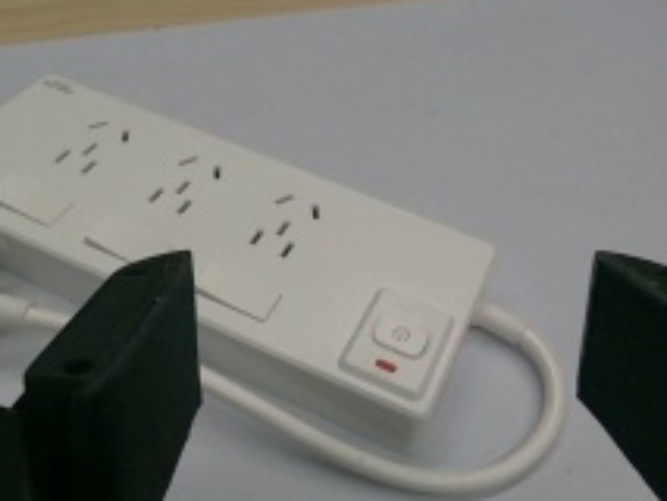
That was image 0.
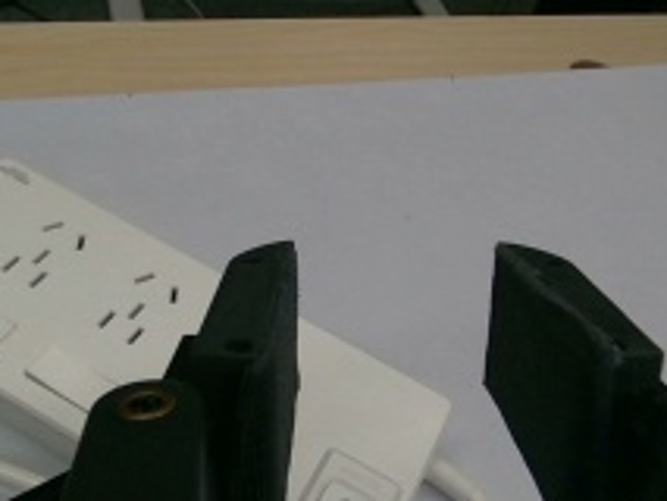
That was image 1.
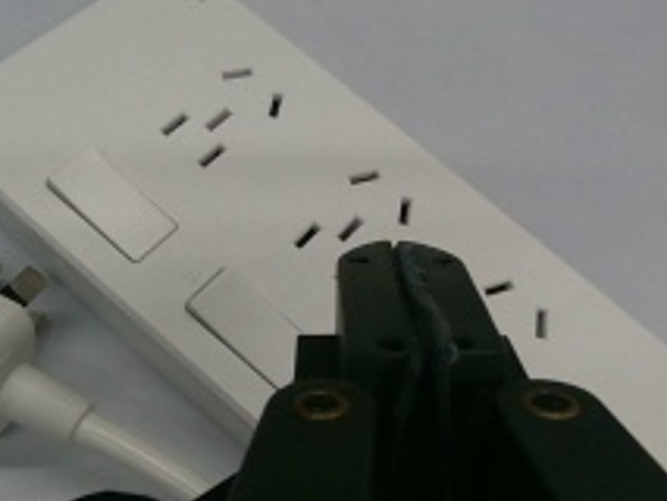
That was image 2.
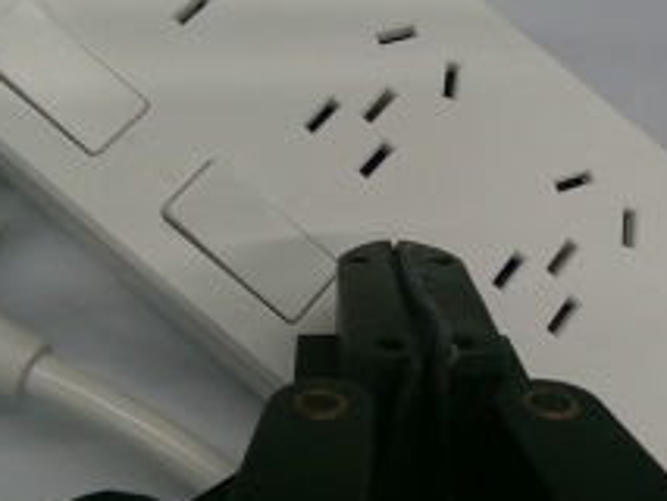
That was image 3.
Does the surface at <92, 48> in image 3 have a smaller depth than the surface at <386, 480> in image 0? Yes.
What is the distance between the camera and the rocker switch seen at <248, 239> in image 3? 11.4 cm.
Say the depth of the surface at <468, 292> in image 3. 8.8 cm.
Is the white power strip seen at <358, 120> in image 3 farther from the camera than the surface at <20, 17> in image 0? No.
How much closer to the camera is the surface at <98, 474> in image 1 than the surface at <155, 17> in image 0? 36.8 cm.
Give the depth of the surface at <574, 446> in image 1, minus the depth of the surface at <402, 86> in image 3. -4.7 cm.
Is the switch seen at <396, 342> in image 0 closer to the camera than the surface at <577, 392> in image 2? No.
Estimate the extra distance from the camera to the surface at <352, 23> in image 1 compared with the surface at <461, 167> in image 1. 11.8 cm.
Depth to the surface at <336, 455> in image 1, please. 22.7 cm.
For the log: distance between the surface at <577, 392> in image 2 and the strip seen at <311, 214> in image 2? 9.9 cm.
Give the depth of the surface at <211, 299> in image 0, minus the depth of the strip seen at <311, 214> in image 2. 6.4 cm.
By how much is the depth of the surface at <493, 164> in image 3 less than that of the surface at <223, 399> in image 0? 8.7 cm.
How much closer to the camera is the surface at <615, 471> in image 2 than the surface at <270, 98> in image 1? 32.3 cm.
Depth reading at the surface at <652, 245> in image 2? 21.1 cm.
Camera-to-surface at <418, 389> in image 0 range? 21.0 cm.
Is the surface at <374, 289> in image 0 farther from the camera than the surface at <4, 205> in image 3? Yes.
